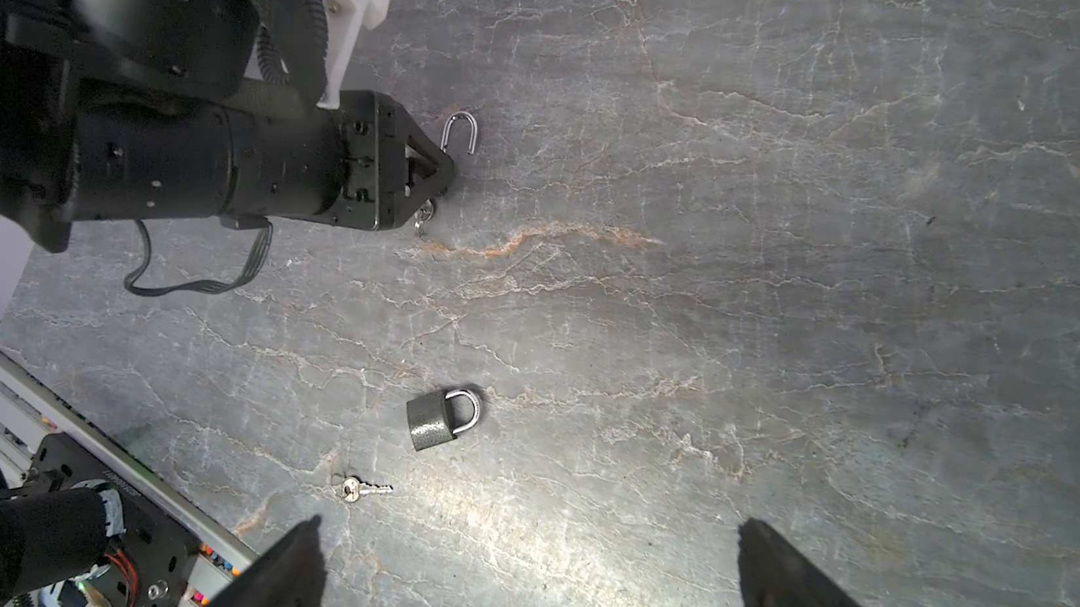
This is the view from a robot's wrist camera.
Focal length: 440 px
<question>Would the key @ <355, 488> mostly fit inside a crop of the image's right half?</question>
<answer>no</answer>
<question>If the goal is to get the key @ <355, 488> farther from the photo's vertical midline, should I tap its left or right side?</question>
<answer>right</answer>
